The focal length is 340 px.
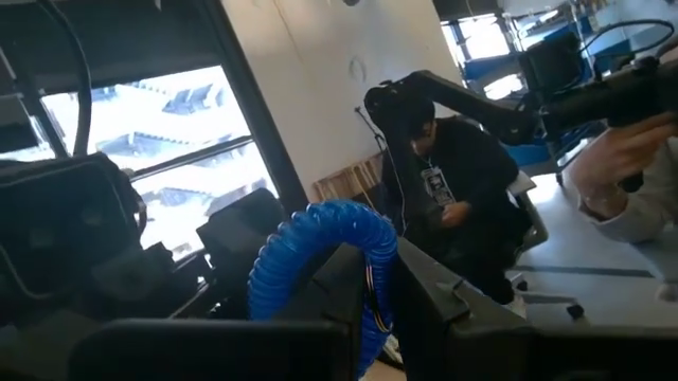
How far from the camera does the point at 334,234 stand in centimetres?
9.3

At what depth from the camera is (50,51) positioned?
2.687 metres

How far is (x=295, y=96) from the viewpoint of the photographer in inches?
136.52

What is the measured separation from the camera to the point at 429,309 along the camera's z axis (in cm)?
6.6

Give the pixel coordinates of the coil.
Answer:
(371,308)

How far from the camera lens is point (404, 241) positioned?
0.103 metres

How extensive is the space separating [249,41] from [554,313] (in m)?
3.341

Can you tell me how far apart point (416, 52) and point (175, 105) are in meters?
2.699

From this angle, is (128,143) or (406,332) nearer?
(406,332)

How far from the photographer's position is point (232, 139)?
336.1 cm

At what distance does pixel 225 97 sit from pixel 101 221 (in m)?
3.529

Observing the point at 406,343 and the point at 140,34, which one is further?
the point at 140,34

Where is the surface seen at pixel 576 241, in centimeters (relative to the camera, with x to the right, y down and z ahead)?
(162.9, 33.2, 235.8)

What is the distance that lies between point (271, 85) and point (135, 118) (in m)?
1.284

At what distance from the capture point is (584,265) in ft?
6.759

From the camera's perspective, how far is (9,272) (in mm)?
146

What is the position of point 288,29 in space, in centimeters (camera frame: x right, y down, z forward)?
(-54.9, -169.6, 350.7)

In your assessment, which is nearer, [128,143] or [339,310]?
[339,310]
